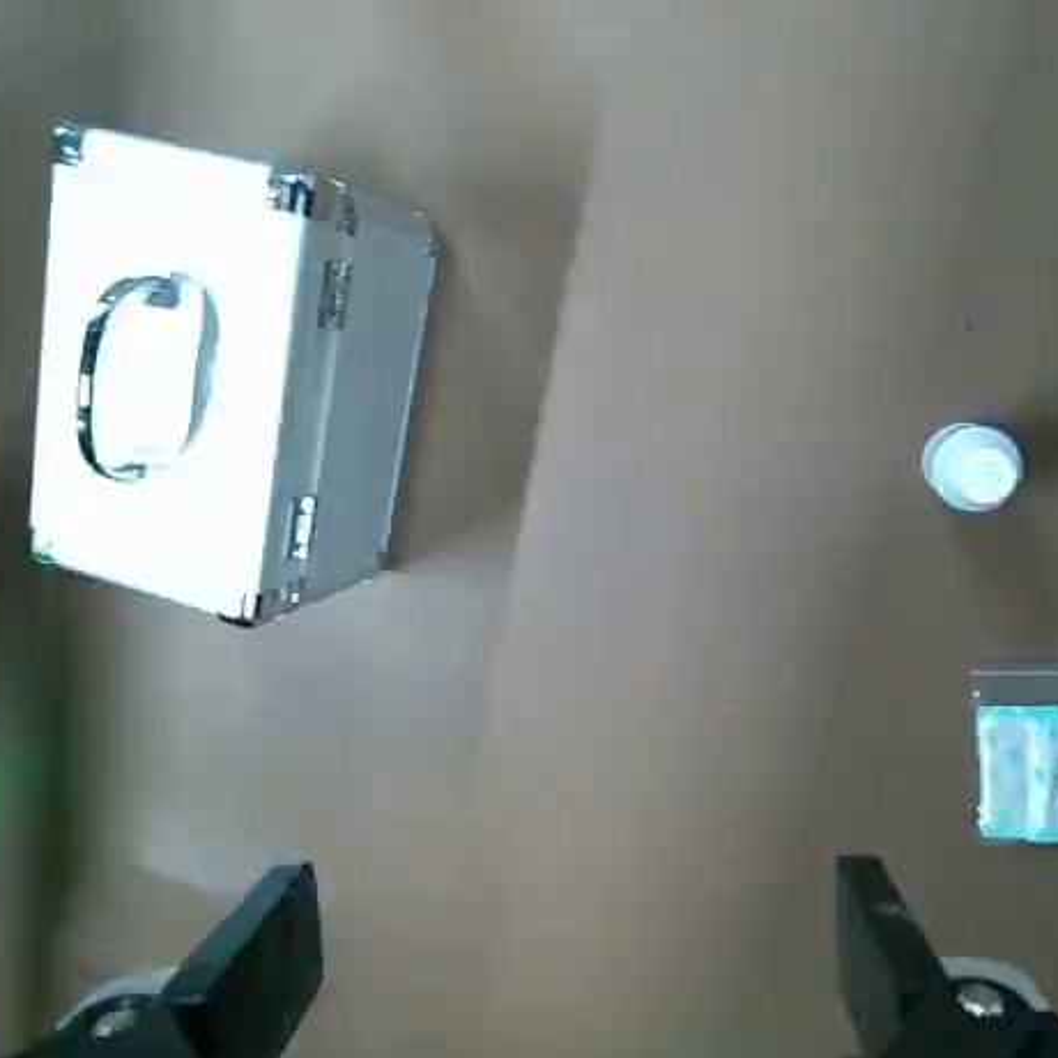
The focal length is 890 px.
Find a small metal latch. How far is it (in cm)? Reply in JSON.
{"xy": [341, 270], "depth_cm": 48.6}
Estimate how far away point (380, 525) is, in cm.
61.3
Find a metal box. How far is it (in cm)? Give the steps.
Location: (233, 311)
Edge pixels: (178, 601), (251, 161)
Size in pixels = √((251 - 178)² + (601 - 161)²) = 446 px
Real size ≈ 24.2 cm
Distance = focal length × real size / size in pixels = 890 × 24.2 / 446 = 48.3 cm
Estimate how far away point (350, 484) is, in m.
0.557
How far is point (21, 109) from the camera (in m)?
0.648
